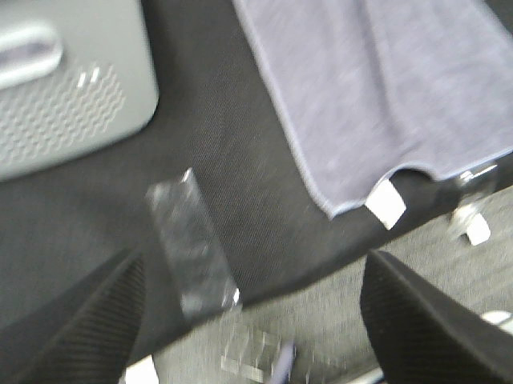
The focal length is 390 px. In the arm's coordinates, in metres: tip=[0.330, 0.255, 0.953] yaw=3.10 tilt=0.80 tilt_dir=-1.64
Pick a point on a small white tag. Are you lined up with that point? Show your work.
Small white tag: at (385, 203)
Where the gripper would land if lowered vertically: (233, 352)
Offset right in the image ≈ 0.135 m
Offset up in the image ≈ 0.113 m
Image right, in the arm's axes = (cos(yaw), sin(yaw)) = (cos(3.10), sin(3.10)) = (-0.999, 0.042)
Image up, in the arm's axes = (-sin(yaw), cos(yaw)) = (-0.042, -0.999)
Move = offset right * image right + offset up * image up = 0.135 * (-0.999, 0.042) + 0.113 * (-0.042, -0.999) = (-0.140, -0.107) m
New position = tip + move = (0.330, 0.255) + (-0.140, -0.107) = (0.190, 0.148) m
Distance to move = sqrt((-0.140)^2 + (-0.107)^2) = 0.176 m
Lined up (within 0.02 m)? 0.176 >= 0.02, so no
